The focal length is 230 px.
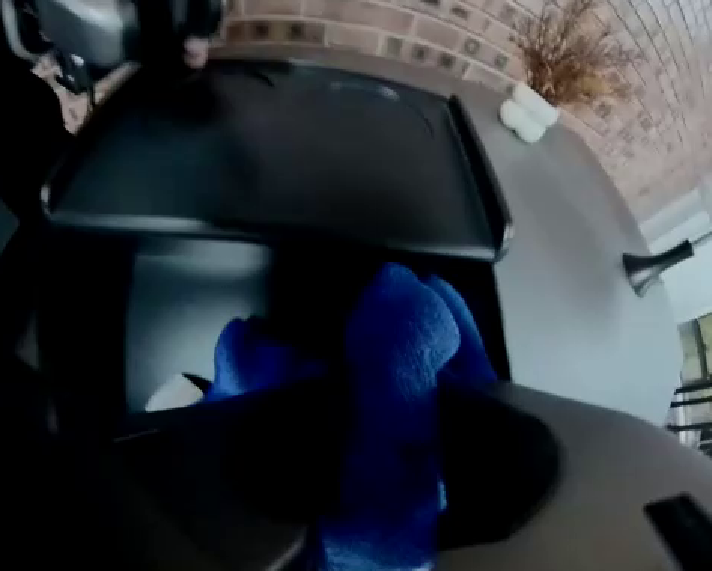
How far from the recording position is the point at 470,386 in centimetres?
7.5

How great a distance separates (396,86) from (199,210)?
156mm

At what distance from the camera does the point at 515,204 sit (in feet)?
0.73

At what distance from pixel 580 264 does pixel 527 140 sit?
243 millimetres

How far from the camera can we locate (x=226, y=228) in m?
0.08

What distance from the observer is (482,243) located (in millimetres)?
95

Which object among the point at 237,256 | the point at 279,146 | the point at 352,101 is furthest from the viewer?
the point at 237,256

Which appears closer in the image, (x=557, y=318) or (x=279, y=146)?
(x=279, y=146)

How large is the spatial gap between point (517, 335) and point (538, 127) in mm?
364

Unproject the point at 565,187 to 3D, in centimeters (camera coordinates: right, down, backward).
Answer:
(36.2, -16.5, -27.4)

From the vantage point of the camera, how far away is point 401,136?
111 mm

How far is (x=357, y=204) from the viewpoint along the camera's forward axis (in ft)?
0.30

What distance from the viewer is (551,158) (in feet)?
0.98

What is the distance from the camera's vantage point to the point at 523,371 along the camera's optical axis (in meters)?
0.16

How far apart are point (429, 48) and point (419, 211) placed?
1.926 ft

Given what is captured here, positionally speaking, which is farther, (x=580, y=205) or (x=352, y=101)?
(x=580, y=205)

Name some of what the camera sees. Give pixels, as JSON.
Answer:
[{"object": "cloth", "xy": [398, 327]}]

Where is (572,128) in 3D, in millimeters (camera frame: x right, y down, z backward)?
(813, -585, -505)
